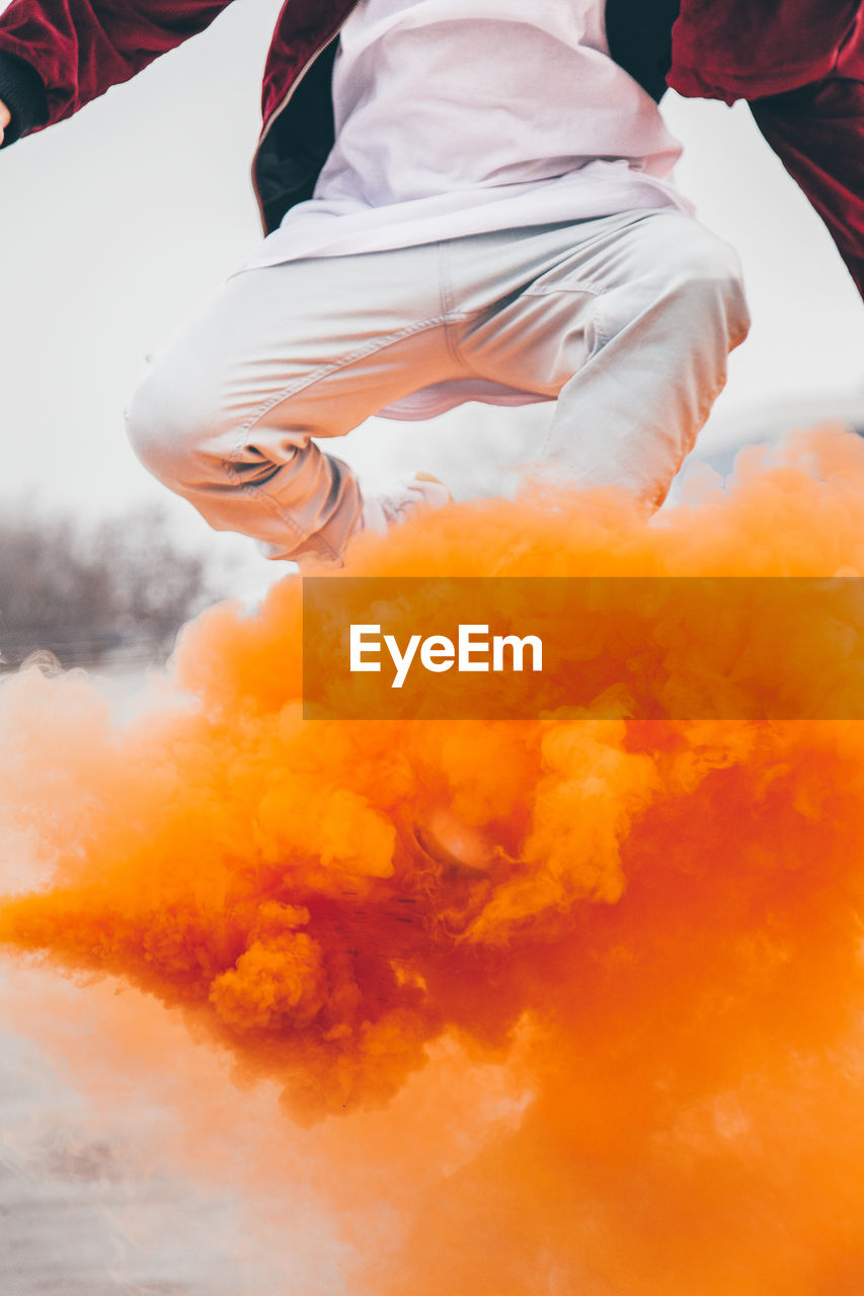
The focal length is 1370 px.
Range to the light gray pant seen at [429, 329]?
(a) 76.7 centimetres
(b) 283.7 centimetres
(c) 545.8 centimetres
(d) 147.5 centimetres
(d)
